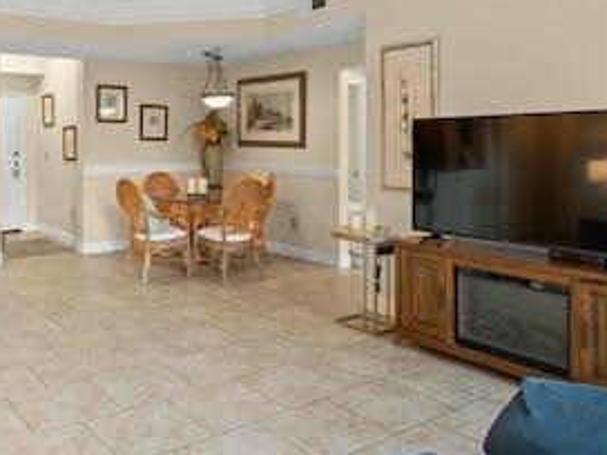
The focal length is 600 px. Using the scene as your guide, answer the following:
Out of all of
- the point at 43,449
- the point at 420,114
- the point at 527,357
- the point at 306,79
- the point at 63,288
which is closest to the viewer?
the point at 43,449

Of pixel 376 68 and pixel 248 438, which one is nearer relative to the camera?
pixel 248 438

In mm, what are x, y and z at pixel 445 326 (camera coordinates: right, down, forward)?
(796, 573, 3821)

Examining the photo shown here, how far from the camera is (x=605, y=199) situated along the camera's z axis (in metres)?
3.23

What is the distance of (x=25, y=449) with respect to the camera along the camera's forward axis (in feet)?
8.22

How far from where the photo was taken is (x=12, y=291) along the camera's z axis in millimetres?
5086

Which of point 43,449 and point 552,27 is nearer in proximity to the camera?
point 43,449

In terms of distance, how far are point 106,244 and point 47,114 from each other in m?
2.16

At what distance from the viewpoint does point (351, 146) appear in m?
6.77

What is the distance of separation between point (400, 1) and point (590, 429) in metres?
3.45

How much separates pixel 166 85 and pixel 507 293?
5134 mm

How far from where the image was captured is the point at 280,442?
274 cm

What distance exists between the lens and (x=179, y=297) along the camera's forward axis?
5.13 m

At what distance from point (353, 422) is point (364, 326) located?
152 cm

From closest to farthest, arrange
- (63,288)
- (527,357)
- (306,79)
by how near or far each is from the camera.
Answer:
(527,357) < (63,288) < (306,79)

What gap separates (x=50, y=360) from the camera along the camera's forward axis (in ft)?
11.6

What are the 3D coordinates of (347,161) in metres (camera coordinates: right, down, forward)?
(0.40, -0.72, 6.50)

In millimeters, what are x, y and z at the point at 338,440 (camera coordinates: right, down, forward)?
(121, 931, 2798)

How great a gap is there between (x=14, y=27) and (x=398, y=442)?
15.5 feet

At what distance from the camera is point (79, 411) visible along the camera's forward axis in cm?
289

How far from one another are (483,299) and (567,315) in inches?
18.2

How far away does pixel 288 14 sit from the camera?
5402 millimetres

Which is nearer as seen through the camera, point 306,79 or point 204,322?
point 204,322
